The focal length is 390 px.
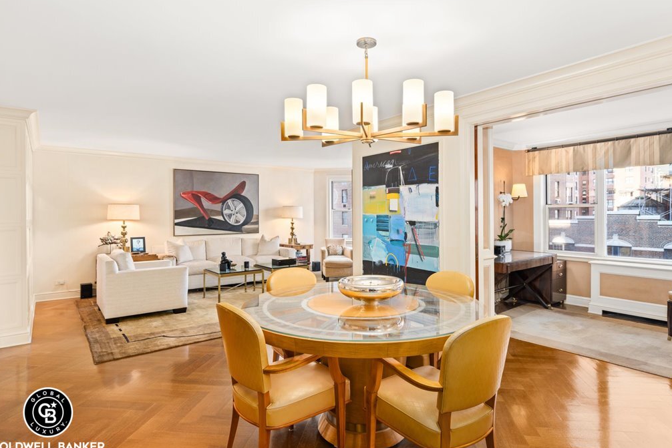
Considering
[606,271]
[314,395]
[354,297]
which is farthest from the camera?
[606,271]

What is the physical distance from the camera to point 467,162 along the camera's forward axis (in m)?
3.63

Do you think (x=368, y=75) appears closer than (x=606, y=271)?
Yes

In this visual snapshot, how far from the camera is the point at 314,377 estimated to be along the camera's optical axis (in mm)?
2061

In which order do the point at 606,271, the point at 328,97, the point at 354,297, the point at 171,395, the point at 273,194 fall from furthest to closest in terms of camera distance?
the point at 273,194 → the point at 606,271 → the point at 328,97 → the point at 171,395 → the point at 354,297

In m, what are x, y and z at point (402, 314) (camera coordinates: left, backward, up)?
(-0.39, -2.25, -0.53)

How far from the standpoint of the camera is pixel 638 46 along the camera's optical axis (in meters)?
2.50

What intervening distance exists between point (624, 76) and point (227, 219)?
683 centimetres

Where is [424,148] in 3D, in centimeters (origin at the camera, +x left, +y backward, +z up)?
(-92, -400, 78)

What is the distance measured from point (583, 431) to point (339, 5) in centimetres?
283

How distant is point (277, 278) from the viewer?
3141 millimetres

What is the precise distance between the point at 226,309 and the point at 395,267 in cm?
279

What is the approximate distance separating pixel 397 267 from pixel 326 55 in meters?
2.45

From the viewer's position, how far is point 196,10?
2.16 metres

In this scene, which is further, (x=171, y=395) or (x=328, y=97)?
(x=328, y=97)

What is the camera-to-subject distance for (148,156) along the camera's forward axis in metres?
7.06

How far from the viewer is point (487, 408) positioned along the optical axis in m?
1.79

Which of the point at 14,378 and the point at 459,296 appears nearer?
the point at 459,296

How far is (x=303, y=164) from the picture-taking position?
835 centimetres

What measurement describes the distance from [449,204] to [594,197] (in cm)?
285

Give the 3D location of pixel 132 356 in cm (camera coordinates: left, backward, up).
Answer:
(187, -368, -122)

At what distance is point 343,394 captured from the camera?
1999 mm

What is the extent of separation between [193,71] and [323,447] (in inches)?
110
